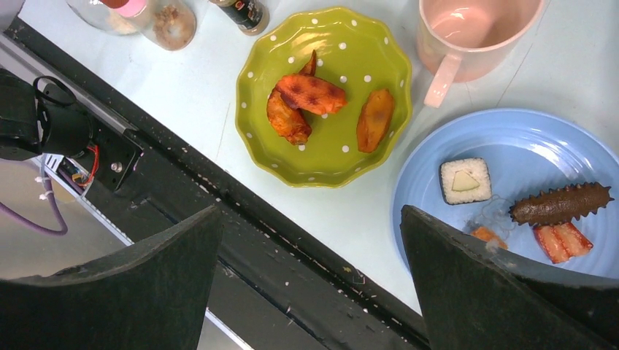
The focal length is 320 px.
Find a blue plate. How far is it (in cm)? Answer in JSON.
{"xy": [542, 154], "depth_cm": 28.6}
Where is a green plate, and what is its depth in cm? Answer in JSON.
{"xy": [364, 63], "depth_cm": 33.4}
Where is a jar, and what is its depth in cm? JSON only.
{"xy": [246, 17], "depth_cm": 34.8}
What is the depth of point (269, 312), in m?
0.355
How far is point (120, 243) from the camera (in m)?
0.420
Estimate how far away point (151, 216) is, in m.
0.404
